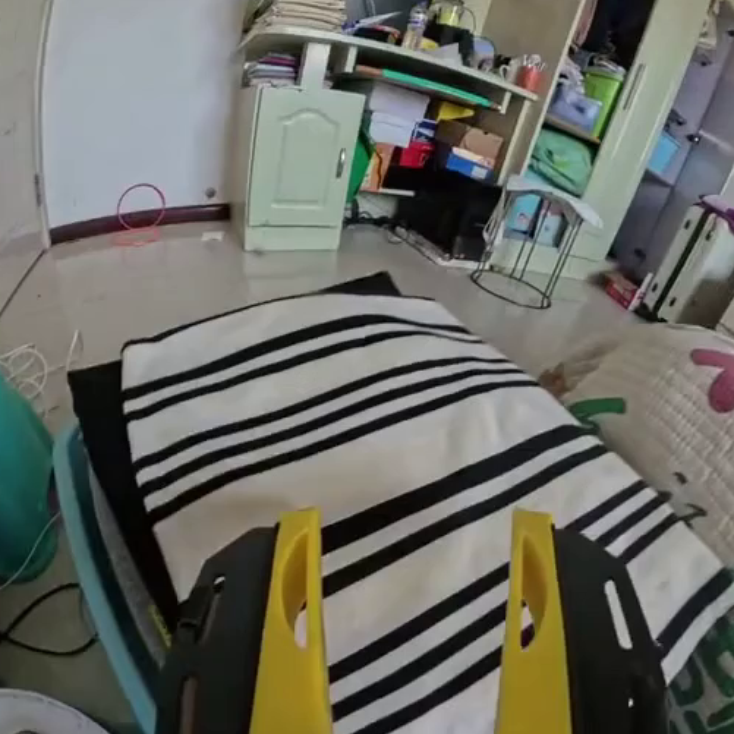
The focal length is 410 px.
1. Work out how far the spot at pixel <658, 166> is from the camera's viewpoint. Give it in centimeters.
282.7 centimeters
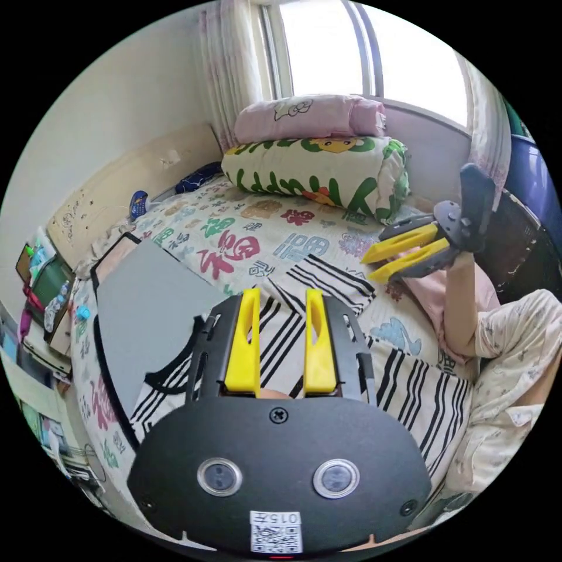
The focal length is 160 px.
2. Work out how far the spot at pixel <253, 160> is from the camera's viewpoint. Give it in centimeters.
90.5 centimeters
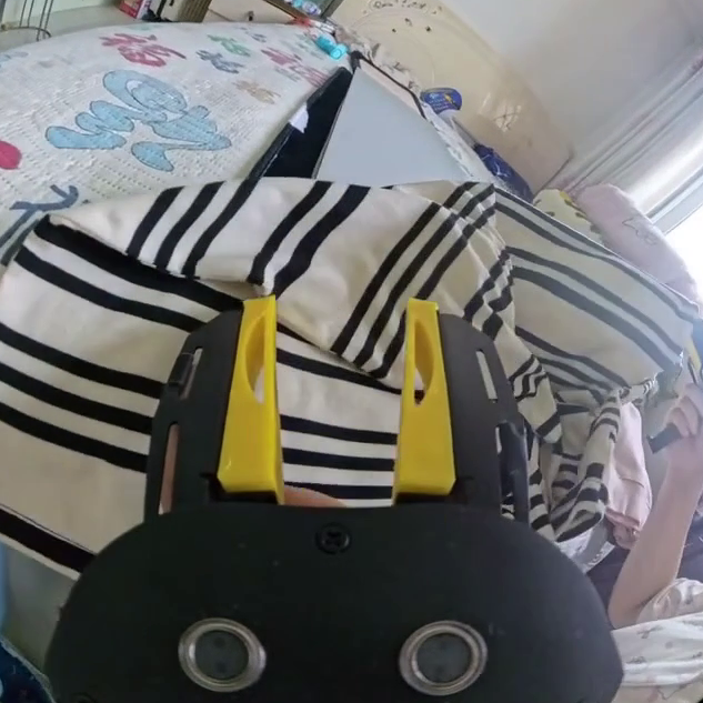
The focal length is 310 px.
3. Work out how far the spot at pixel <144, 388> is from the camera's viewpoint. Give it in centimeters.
17.0 centimeters
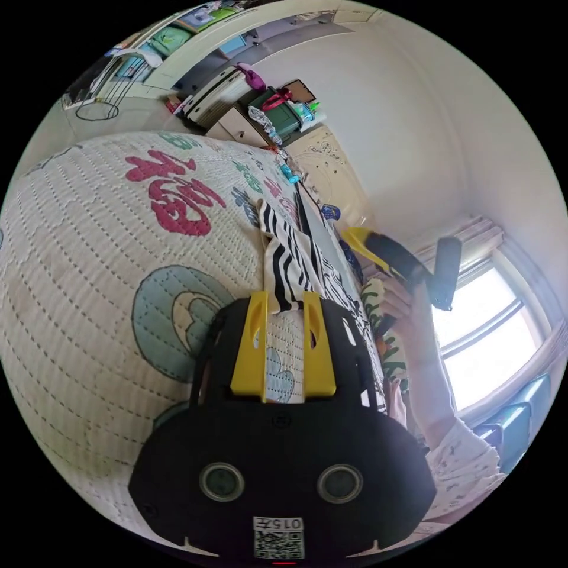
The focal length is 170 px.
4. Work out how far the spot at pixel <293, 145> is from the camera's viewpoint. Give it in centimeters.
183.7 centimeters
